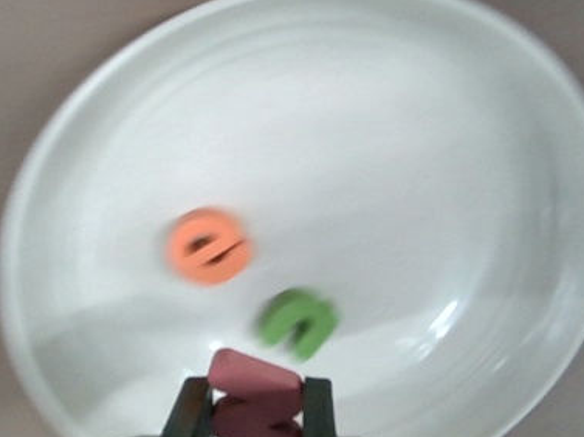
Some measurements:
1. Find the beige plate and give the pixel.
[499, 135]
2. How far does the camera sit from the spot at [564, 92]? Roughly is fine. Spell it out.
eighteen centimetres
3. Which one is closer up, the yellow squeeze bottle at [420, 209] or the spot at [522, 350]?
yellow squeeze bottle not found
